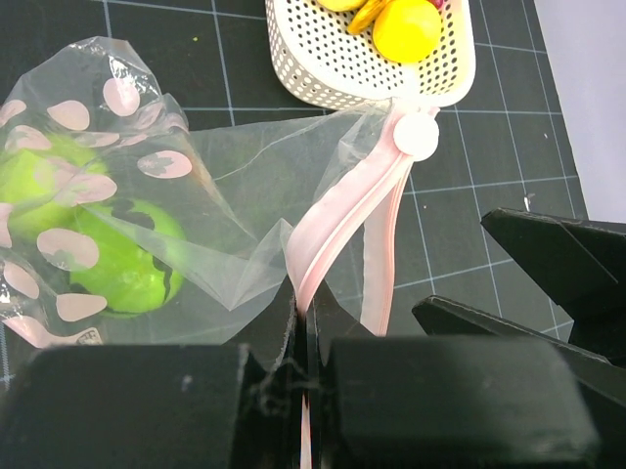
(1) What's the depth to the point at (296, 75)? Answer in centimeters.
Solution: 37.8 centimeters
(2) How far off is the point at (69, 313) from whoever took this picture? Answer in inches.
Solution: 12.1 inches
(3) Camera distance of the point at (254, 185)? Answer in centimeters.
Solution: 40.0 centimeters
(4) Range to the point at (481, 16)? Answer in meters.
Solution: 0.587 meters
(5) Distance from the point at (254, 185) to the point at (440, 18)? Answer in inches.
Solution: 11.5 inches
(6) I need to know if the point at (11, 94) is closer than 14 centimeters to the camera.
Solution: no
